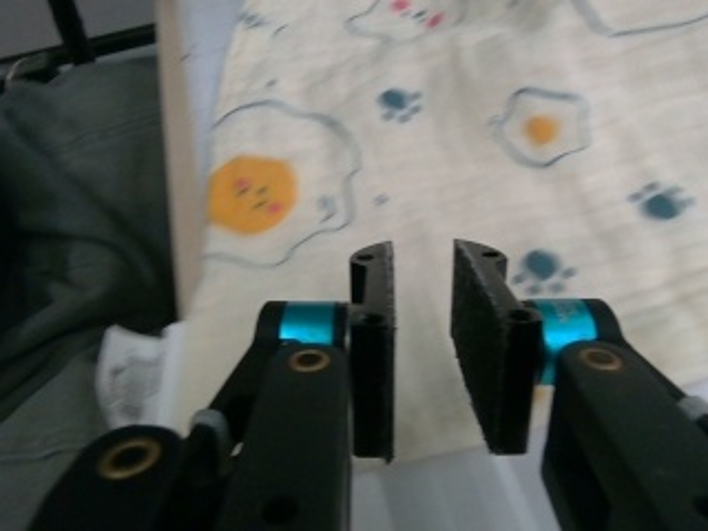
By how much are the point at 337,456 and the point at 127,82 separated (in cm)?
36.4

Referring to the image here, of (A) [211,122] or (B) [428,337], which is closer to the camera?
(B) [428,337]

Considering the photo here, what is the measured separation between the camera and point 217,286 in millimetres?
160

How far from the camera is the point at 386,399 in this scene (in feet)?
0.256

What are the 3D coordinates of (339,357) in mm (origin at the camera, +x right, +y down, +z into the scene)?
(-2, 13, 71)

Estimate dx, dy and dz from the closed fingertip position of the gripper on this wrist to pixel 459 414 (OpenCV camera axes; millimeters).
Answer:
(15, 34, 16)

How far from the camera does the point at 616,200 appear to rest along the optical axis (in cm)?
15.7

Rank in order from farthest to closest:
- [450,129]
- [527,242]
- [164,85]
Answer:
[164,85] > [450,129] > [527,242]

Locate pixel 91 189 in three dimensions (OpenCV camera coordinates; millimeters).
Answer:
(-171, -50, 320)

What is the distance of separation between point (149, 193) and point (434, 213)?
22.8cm

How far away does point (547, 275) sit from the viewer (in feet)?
0.479

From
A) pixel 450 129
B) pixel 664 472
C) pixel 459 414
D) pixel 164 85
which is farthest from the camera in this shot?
pixel 164 85

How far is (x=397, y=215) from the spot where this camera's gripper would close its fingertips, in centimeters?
5.9

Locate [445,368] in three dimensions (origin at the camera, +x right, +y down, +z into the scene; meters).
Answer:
(0.026, 0.029, 0.135)

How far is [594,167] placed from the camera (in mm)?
166

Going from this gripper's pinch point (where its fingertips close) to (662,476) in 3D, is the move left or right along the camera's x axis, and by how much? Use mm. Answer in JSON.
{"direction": "right", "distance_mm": 18}

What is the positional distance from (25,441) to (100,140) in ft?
0.640

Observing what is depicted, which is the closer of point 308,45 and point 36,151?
point 308,45

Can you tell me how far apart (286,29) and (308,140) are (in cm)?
7.8

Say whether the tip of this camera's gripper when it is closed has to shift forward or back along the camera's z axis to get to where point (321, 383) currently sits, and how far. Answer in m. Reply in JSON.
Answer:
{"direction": "back", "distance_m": 0.046}

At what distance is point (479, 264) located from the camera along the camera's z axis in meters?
0.091

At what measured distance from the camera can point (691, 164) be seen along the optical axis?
16.1 centimetres

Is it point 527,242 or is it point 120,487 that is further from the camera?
point 527,242

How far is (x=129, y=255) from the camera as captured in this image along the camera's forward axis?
30.6 centimetres

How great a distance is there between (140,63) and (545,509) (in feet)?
1.247

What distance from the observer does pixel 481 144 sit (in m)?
0.178

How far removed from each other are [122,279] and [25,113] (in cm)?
15.1
